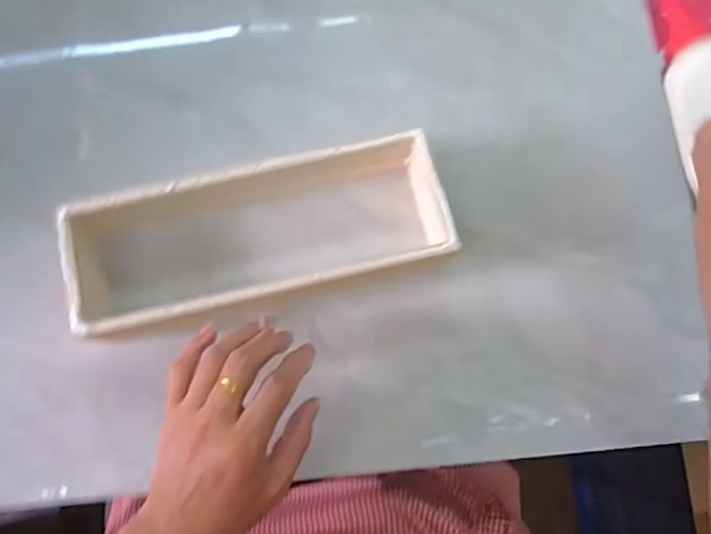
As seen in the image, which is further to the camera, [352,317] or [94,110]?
[94,110]

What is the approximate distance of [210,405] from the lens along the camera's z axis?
0.322 metres

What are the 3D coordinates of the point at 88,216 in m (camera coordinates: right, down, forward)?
(-0.196, -0.037, 0.390)

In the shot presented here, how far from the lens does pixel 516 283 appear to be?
0.437 meters

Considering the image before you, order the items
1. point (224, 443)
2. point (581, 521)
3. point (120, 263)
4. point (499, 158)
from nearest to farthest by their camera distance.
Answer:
point (224, 443)
point (120, 263)
point (499, 158)
point (581, 521)

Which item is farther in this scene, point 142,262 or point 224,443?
point 142,262

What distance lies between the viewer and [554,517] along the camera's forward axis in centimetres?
87.5

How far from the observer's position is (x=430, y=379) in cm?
43.3

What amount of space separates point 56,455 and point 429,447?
0.289 metres

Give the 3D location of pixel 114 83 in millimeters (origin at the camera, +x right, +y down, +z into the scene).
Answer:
(-218, -165, 482)

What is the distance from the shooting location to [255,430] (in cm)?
31.6

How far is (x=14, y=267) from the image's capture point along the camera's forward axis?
1.429 ft

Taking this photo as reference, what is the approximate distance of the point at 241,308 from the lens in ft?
1.264

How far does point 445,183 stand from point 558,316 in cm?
14.3

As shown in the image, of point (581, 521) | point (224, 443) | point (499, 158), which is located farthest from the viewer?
point (581, 521)

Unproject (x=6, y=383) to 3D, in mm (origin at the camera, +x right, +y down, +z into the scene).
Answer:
(-271, 91, 415)

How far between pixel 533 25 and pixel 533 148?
125 mm

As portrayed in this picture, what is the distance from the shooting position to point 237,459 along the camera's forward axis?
310 mm

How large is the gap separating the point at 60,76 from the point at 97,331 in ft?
0.848

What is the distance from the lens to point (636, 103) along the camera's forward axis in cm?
46.6

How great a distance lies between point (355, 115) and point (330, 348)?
0.206 m

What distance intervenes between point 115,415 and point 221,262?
0.144 metres

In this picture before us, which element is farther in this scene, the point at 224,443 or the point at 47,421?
the point at 47,421
